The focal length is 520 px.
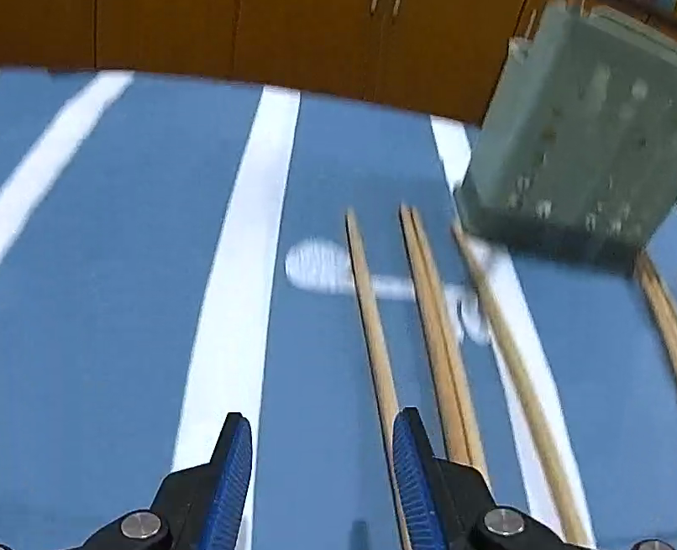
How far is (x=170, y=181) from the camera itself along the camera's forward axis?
273 millimetres

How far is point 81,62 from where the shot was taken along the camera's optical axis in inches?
48.56

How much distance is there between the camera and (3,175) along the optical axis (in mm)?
248

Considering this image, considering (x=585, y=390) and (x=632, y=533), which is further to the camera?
(x=585, y=390)

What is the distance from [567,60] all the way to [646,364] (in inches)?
6.51

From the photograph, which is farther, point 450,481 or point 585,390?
point 585,390

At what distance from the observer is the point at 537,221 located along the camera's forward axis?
28.3 cm

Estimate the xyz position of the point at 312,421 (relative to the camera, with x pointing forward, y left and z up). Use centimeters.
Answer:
(18.5, 1.0, -5.4)

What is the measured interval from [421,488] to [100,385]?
0.434 ft

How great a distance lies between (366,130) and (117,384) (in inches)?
10.06

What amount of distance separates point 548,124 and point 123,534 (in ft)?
0.814

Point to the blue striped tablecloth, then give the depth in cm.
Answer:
(7, 288), 19.5 cm

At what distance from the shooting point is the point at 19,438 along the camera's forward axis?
0.493 feet

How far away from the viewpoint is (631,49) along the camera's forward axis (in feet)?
0.662

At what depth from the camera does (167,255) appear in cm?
23.2

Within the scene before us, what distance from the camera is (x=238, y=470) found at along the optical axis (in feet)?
0.342

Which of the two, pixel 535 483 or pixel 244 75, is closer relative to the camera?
pixel 535 483

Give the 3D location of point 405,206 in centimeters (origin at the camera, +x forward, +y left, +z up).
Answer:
(29.3, -3.8, 3.9)
